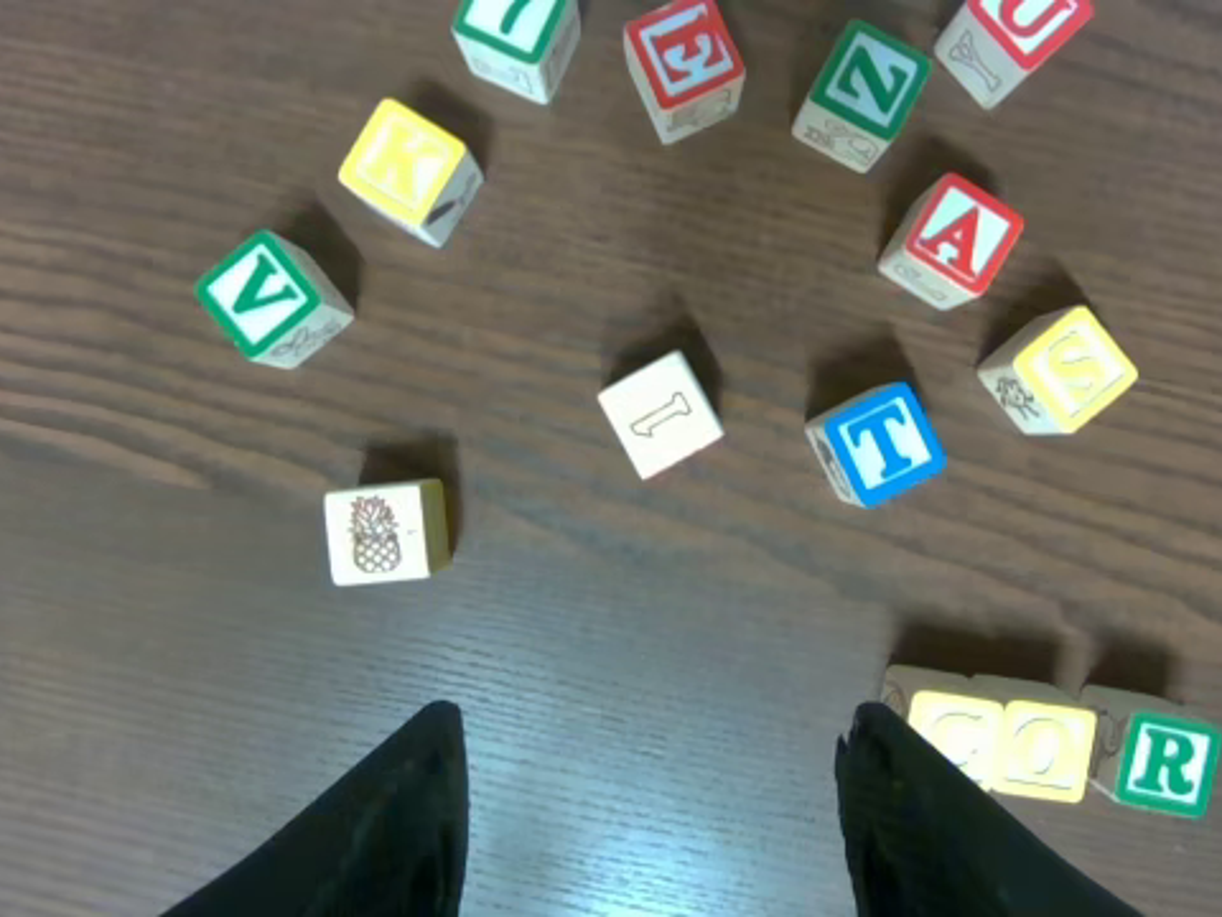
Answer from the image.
**Question:** Numbering the items starting from the image's left edge, which gets number 1, the blue-lettered cube at pixel column 877, row 444 or the yellow-faced cube at pixel column 413, row 174?
**Answer:** the yellow-faced cube

**Question:** Numbering them 1 and 2 from the right in this photo, which gets number 1, the yellow-faced cube at pixel column 413, row 174 or the red-lettered cube at pixel column 961, row 230?
**Answer:** the red-lettered cube

**Question:** In a horizontally flipped print of this photo, which half, right or left, should you tell a friend to check for the red-lettered cube at pixel column 961, row 230?
**Answer:** left

